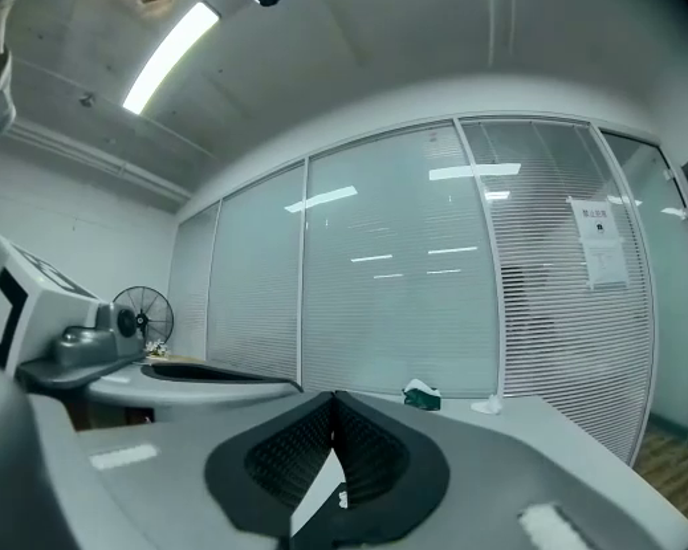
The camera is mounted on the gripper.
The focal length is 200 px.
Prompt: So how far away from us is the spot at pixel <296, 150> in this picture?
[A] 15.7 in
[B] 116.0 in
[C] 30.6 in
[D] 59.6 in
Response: D

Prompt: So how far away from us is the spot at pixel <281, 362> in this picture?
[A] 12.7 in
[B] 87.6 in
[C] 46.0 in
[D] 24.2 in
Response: C

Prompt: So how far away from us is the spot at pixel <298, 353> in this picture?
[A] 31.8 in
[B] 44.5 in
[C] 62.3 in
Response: B

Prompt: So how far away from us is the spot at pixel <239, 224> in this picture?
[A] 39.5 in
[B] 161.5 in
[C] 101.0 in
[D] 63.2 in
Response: D

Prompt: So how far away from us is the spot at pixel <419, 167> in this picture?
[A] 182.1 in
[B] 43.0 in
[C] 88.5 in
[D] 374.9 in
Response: B

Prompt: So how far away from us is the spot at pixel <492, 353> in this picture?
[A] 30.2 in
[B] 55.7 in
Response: A

